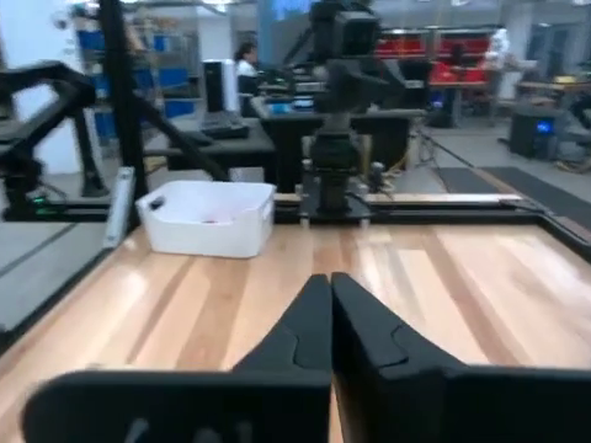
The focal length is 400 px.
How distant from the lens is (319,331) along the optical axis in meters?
0.072

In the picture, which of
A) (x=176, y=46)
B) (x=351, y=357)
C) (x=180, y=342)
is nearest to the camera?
(x=351, y=357)

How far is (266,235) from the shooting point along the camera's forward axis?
65.7 centimetres

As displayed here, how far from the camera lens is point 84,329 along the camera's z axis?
445mm

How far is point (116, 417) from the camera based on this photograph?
1.35 inches

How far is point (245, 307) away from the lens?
1.606 ft

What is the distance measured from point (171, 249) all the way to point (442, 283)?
40.1cm

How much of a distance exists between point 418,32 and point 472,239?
200.34 inches

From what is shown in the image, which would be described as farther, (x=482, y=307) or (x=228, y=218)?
(x=228, y=218)

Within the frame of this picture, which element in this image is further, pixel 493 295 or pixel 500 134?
pixel 500 134

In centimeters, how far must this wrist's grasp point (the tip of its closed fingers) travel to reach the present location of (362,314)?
3.0

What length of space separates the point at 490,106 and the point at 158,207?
5.347 meters

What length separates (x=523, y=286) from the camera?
0.529 metres

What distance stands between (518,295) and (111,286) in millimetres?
531

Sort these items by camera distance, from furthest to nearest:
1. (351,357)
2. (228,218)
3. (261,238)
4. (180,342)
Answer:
1. (228,218)
2. (261,238)
3. (180,342)
4. (351,357)

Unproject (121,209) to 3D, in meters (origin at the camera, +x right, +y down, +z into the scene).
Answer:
(-0.298, -0.020, 0.676)

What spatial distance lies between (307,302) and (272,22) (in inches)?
53.89

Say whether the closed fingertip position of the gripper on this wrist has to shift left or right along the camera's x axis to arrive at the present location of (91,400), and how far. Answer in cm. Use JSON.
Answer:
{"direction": "left", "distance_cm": 2.6}

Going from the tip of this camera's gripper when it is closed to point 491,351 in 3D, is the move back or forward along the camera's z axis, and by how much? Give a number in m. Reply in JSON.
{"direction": "forward", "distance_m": 0.301}

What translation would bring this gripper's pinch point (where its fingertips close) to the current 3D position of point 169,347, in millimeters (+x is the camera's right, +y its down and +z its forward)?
(-142, 114, 309)

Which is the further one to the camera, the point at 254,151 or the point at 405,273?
the point at 254,151

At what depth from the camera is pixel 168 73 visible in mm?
4843

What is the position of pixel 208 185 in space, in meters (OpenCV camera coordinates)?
(-0.153, -0.064, 0.704)

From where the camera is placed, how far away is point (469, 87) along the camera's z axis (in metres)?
5.083

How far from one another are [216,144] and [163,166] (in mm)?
159

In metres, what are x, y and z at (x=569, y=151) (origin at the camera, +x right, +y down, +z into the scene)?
(3.117, -0.791, 4.590)

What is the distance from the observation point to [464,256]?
0.610m
